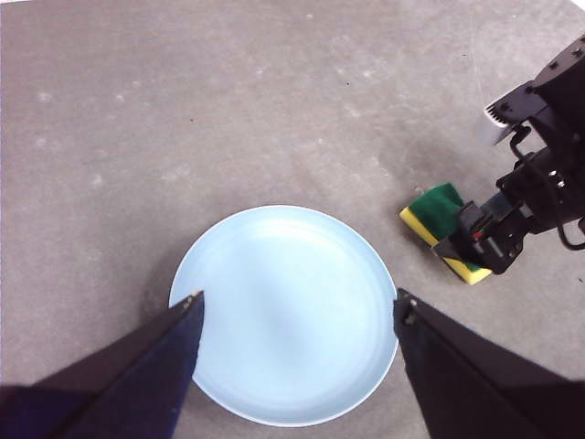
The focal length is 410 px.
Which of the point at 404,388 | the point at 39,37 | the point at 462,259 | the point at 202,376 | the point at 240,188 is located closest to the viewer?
the point at 202,376

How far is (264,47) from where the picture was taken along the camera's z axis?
61.2 centimetres

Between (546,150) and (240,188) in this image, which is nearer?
(546,150)

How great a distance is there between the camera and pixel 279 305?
1.276 ft

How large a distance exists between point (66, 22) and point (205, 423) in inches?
21.64

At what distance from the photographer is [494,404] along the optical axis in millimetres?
78

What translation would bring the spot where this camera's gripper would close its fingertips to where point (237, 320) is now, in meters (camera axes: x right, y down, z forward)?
(-0.057, 0.061, 0.250)

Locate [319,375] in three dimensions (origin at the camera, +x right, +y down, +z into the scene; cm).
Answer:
(1.7, 13.4, 35.9)

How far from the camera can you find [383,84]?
0.613 metres

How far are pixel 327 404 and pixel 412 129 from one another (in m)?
0.382

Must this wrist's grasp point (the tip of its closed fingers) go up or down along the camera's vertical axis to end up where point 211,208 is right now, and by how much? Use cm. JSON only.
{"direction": "up", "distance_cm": 4.3}

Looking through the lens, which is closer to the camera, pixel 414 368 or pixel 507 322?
pixel 414 368

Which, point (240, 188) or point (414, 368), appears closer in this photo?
point (414, 368)

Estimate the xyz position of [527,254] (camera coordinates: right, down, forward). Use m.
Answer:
(0.262, 0.040, 0.480)

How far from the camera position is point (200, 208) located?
1.442ft

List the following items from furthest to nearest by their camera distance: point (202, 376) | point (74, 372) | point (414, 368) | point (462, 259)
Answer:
point (462, 259) > point (202, 376) > point (414, 368) > point (74, 372)

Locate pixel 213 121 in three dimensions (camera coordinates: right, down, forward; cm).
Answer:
(-10.7, -12.2, 51.3)

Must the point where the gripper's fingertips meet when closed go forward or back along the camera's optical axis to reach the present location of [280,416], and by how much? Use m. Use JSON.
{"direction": "forward", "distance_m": 0.200}

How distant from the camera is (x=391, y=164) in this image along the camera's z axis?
0.525 metres

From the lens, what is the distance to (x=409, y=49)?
2.216 ft

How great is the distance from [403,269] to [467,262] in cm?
6.3

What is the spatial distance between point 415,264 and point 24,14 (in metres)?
0.609

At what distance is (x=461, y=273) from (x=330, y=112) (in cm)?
26.8

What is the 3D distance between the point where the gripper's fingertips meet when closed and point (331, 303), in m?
0.281

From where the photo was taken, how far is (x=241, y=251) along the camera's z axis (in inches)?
16.17

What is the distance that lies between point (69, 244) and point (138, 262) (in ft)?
0.215

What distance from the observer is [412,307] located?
115mm
